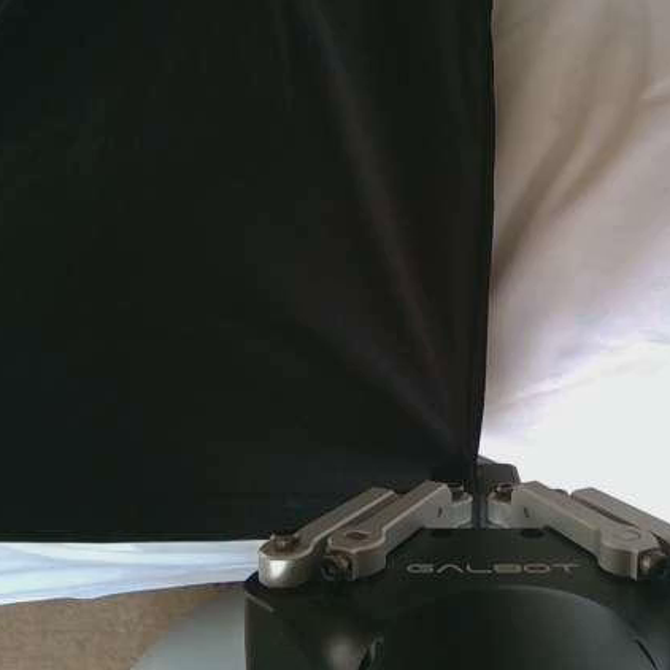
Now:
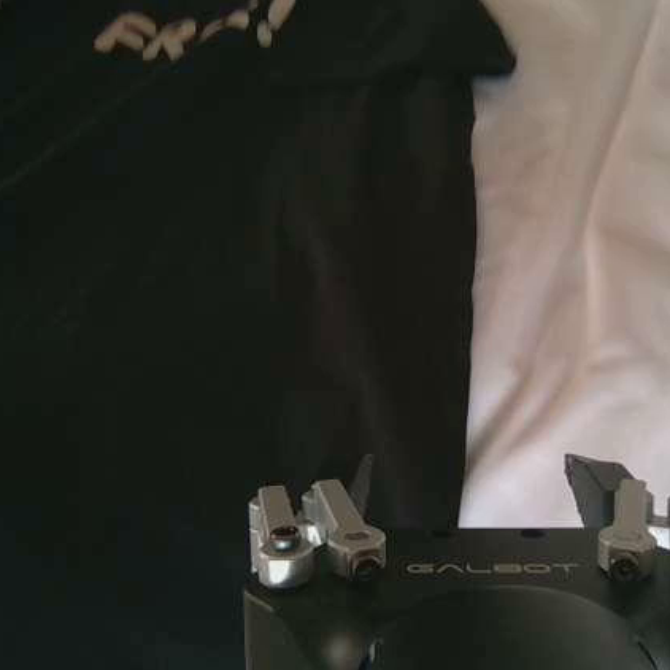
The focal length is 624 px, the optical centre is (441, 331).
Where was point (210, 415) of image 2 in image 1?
[242, 216]
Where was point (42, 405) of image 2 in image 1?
[81, 230]
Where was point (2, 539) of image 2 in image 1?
[73, 358]
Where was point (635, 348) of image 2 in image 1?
out of view
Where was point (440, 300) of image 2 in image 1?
[470, 60]
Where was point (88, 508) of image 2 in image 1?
[143, 321]
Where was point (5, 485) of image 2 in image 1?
[65, 309]
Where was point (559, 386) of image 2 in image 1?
[612, 132]
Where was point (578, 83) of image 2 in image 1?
out of view
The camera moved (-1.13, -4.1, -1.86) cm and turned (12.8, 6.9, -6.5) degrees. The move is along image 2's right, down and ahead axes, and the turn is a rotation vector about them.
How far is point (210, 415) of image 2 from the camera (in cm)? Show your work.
Match in image 1: (242, 216)
Lens distortion: small
Corrected for the turn = (242, 216) rotated by (-12.8, -6.9, 6.5) degrees = (167, 328)
Parallax in y = 328 - 415 = -87 px
Pixels from centre = 328 - 331 = -3 px
Depth = (focal length * move down - pixels from centre * move ahead) / parallax = (624 * (-4.1) - (-3) * (-1.86)) / (-87) = (-2558.4 - 5.58) / (-87) = -2563.98 / (-87) = 29.5 cm
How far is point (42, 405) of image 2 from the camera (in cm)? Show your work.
Match in image 1: (81, 230)
Lens distortion: small
Corrected for the turn = (81, 230) rotated by (-12.8, -6.9, 6.5) degrees = (-12, 321)
Parallax in y = 321 - 405 = -84 px
Pixels from centre = 321 - 331 = -10 px
Depth = (focal length * move down - pixels from centre * move ahead) / parallax = (624 * (-4.1) - (-10) * (-1.86)) / (-84) = (-2558.4 - 18.6) / (-84) = -2577 / (-84) = 30.7 cm
